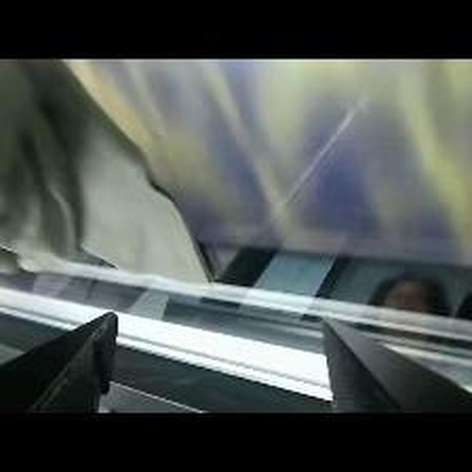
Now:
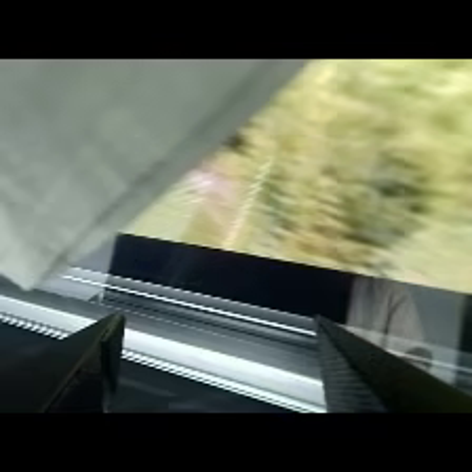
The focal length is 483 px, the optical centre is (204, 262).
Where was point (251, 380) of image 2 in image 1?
[232, 359]
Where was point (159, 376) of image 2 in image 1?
[166, 362]
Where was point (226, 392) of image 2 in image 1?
[215, 373]
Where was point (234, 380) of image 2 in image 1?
[221, 362]
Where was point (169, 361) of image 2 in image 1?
[174, 349]
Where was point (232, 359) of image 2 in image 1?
[217, 338]
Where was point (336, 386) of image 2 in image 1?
on the gripper
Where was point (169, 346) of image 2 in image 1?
[173, 333]
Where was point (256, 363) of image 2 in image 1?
[233, 340]
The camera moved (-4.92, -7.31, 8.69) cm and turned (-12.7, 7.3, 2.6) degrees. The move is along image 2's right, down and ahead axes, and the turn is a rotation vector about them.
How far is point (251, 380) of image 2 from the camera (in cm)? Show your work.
In image 1: (232, 359)
Lens distortion: small
With the camera's turn undone = (232, 359) rotated by (12.7, -7.3, -2.6) degrees = (172, 251)
Shift in y = 251 - 380 = -129 px
Pixels from centre = 251 - 262 = -11 px
Depth = (focal length * move down - pixels from centre * move ahead) / shift = (483 * (-7.31) - (-11) * 8.69) / (-129) = (-3530.73 - (-95.59)) / (-129) = -3435.14 / (-129) = 26.6 cm
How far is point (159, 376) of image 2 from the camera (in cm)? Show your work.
In image 1: (166, 362)
Lens distortion: small
With the camera's turn undone = (166, 362) rotated by (12.7, -7.3, -2.6) degrees = (107, 257)
Shift in y = 257 - 376 = -119 px
Pixels from centre = 257 - 262 = -5 px
Depth = (focal length * move down - pixels from centre * move ahead) / shift = (483 * (-7.31) - (-5) * 8.69) / (-119) = (-3530.73 - (-43.45)) / (-119) = -3487.28 / (-119) = 29.3 cm
